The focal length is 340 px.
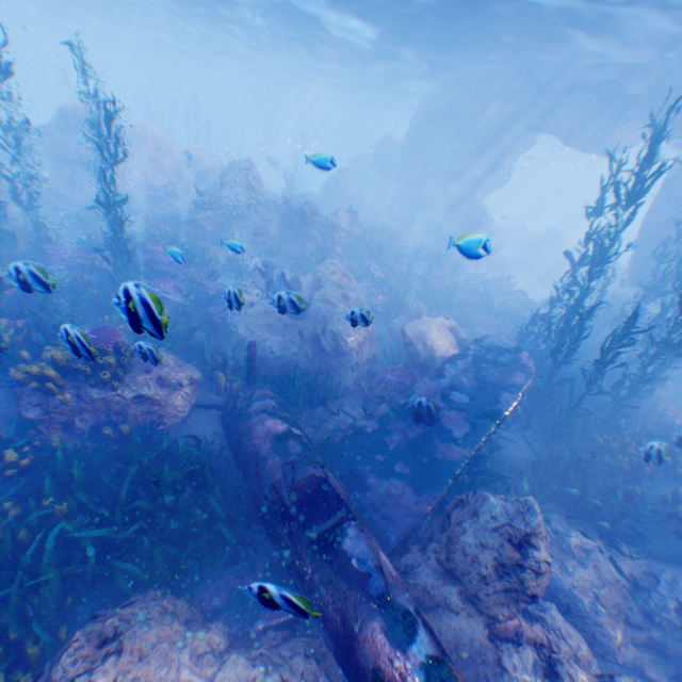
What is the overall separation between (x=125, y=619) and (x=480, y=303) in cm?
1950

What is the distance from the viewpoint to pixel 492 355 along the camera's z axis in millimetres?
8750

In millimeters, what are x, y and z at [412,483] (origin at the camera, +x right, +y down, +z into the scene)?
(1385, 2739, 6566)

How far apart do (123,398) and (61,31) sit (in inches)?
2730

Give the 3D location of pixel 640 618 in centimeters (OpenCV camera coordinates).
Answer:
(558, 516, 634)

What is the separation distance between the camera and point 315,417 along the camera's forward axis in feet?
29.4

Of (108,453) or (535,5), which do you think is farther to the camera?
(535,5)

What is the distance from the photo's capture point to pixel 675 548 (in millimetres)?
7301

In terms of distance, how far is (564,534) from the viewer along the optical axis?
23.1 ft

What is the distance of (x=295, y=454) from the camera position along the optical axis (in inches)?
215

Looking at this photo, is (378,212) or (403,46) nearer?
(403,46)

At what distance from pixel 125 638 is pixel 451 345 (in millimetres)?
9599

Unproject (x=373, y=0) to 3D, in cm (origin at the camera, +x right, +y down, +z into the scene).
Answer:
(158, -1655, 1658)

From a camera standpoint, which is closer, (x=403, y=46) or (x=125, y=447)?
(x=125, y=447)

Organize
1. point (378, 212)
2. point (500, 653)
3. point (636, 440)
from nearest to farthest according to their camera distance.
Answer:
point (500, 653) < point (636, 440) < point (378, 212)

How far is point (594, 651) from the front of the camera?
19.4ft

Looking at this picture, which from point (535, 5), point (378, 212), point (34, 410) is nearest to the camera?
point (34, 410)

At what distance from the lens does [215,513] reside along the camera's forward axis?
5941 mm

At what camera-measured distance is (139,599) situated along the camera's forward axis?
407 centimetres

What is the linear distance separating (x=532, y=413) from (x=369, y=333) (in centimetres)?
534

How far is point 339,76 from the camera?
34.4 m

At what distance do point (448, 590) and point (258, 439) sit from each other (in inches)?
147

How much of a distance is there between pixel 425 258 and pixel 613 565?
53.5ft
